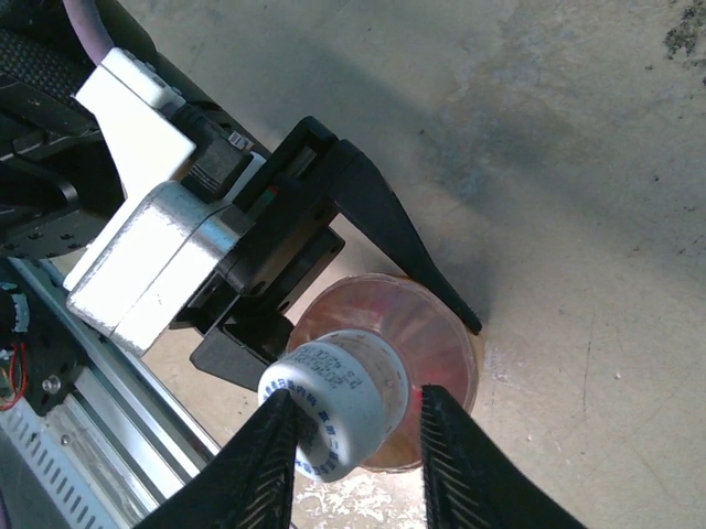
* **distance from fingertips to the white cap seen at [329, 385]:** 0.9 cm
